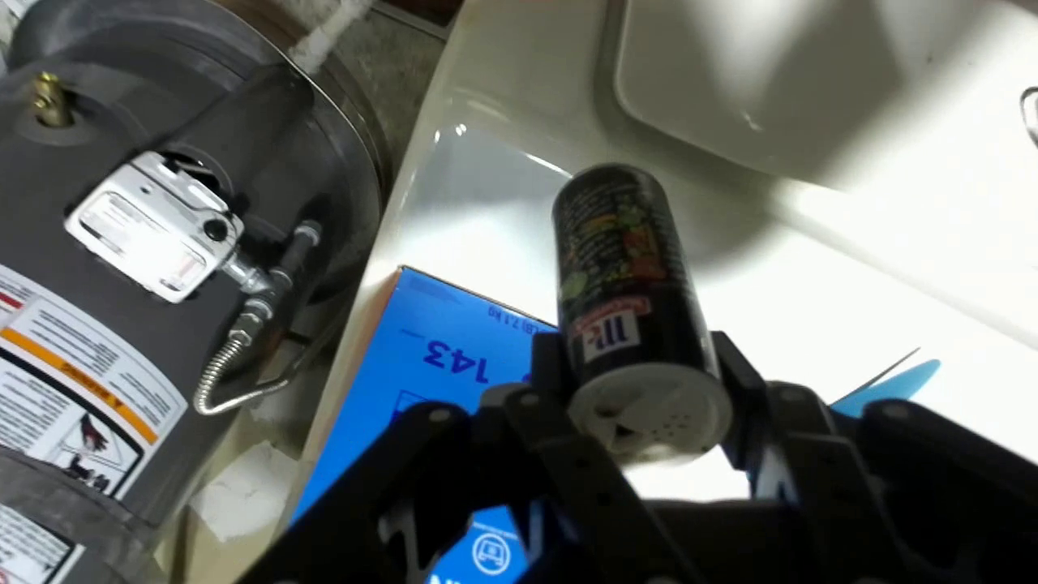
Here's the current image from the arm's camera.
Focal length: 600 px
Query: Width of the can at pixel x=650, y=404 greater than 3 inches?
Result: No
